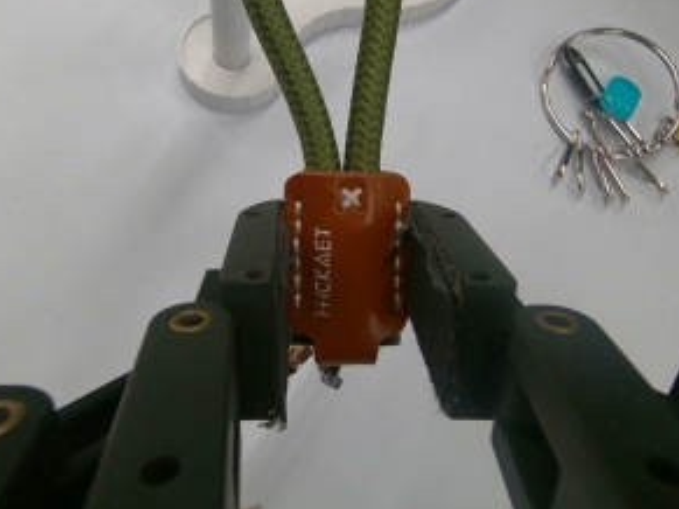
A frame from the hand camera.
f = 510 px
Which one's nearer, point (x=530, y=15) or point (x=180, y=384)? Point (x=180, y=384)
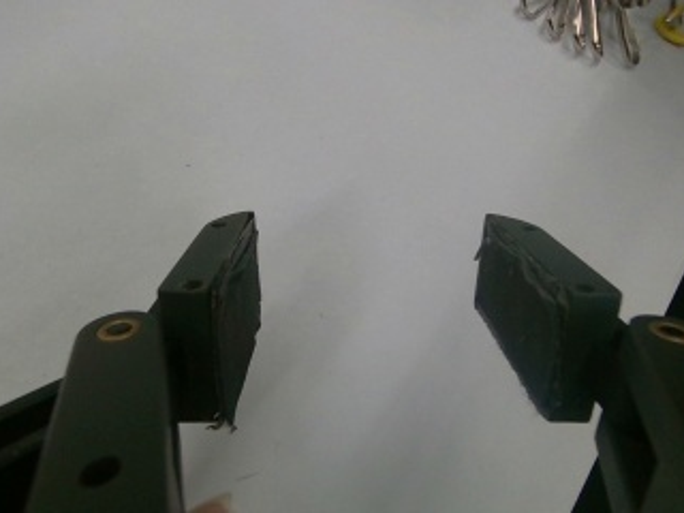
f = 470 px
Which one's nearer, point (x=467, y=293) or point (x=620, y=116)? Point (x=467, y=293)
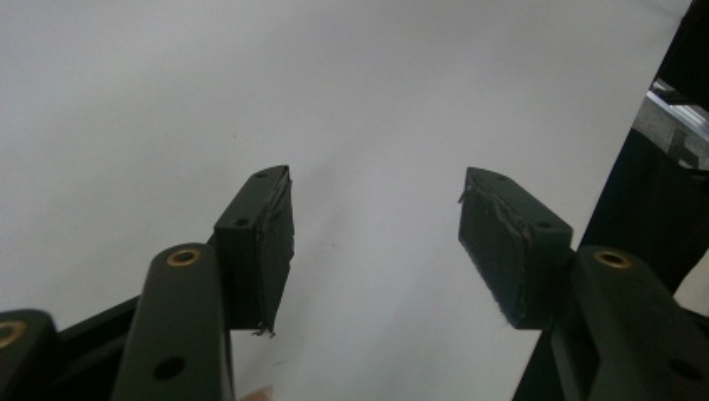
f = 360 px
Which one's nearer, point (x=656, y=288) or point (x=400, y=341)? Point (x=656, y=288)
